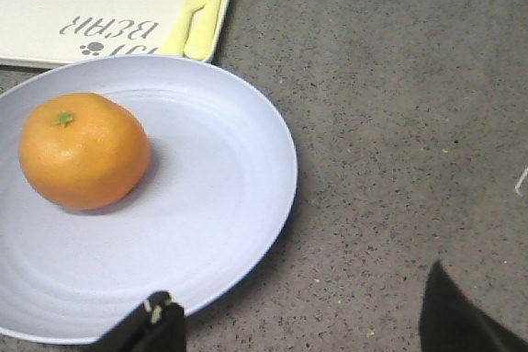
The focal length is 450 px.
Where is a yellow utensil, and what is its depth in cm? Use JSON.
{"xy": [200, 40], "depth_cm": 39.9}
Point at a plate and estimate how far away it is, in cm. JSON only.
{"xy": [207, 210], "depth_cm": 29.9}
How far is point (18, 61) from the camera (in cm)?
37.1
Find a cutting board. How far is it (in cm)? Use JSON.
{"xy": [56, 27], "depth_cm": 41.3}
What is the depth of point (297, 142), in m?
0.344
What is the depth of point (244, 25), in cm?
42.9
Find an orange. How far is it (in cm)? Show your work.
Position in the image: (84, 151)
Edges: (56, 204), (108, 99)
Apparent size = √((108 - 56)² + (204 - 99)²) = 117 px
Actual size ≈ 7.1 cm
Depth = focal length × actual size / apparent size = 450 × 7.1 / 117 = 27.3 cm
